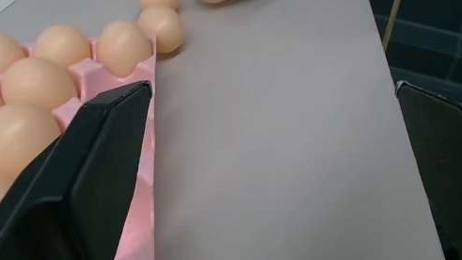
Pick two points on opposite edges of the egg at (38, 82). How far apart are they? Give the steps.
Actual span ≈ 4.0 cm
Edges: (3, 77), (75, 88)
Apparent span = √((75 - 3)² + (88 - 77)²) = 73 px
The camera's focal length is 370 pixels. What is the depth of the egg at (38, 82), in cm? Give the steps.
Distance = focal length · actual span / apparent span = 370 · 4.0 / 73 = 20.3 cm
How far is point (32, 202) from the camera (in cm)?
5.8
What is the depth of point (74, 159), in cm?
6.4
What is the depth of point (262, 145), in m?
0.238
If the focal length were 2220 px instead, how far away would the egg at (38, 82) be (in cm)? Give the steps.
Distance = focal length · actual span / apparent span = 2220 · 4.0 / 73 = 121.6 cm
